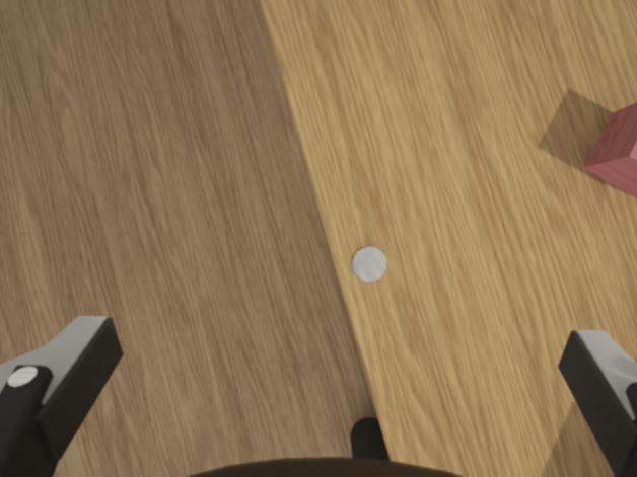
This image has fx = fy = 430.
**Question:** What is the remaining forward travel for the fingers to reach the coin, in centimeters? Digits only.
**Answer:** 16.9

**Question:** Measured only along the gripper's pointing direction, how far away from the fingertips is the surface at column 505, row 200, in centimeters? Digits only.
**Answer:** 20.0

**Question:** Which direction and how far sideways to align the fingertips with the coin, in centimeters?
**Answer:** right by 1.5

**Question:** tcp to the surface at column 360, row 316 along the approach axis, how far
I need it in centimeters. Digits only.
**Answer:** 15.1

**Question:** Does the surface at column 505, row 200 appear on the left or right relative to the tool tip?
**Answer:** right

